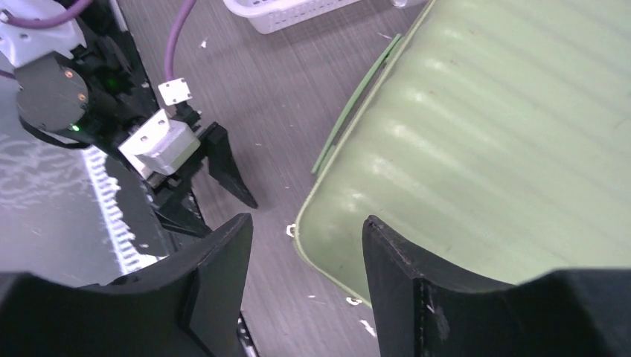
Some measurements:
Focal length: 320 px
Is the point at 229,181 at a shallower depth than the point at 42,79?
no
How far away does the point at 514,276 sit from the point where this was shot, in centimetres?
22.0 centimetres
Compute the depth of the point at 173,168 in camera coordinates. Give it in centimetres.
27.8 centimetres
